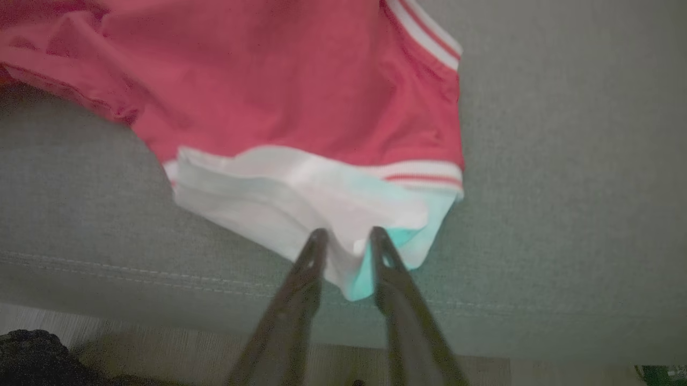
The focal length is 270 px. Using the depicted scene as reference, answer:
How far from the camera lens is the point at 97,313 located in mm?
152

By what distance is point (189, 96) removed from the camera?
144mm

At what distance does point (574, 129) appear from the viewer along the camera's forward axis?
16.7cm

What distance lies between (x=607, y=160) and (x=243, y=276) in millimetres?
237

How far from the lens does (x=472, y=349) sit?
14.6 centimetres

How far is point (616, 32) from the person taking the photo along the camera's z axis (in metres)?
0.192

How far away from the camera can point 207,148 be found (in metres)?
0.138

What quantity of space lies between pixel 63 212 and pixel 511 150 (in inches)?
11.03

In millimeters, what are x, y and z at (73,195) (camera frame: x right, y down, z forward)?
(-167, -12, 157)

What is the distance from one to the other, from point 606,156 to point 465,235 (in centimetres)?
11.1

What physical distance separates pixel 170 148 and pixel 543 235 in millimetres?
215

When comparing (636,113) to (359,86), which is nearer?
(359,86)

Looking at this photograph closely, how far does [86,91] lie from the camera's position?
5.92 inches

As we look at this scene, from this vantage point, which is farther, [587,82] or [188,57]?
[587,82]

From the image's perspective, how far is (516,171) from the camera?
0.523 ft

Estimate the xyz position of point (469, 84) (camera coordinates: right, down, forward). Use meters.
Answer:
(0.082, -0.085, 0.171)

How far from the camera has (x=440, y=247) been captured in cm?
15.1

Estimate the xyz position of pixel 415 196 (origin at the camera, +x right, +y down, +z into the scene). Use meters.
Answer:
(0.036, -0.009, 0.132)

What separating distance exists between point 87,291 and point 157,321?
0.154ft

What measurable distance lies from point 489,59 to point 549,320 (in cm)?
16.9

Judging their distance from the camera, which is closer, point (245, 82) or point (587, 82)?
point (245, 82)
